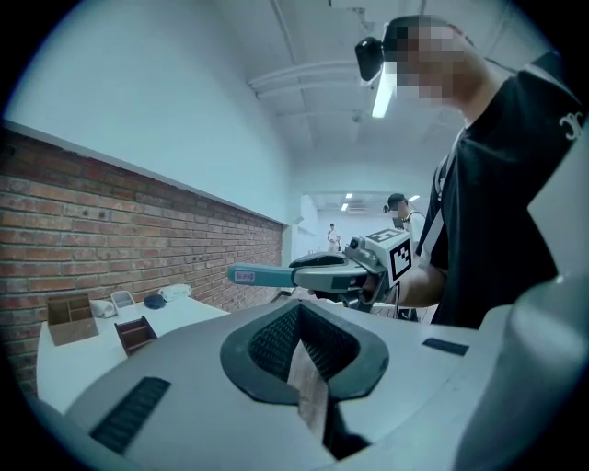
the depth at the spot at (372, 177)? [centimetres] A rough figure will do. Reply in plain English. The spot at (372, 177) is at a depth of 215 centimetres.
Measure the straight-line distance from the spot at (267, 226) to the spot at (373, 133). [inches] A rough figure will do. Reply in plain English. The straight-line distance between the spot at (267, 226) and the spot at (373, 133) is 102 inches.
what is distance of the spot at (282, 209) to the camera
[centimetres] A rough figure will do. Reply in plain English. From where the picture was taken, the spot at (282, 209) is about 213 centimetres away.
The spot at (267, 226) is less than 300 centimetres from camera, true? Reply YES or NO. YES
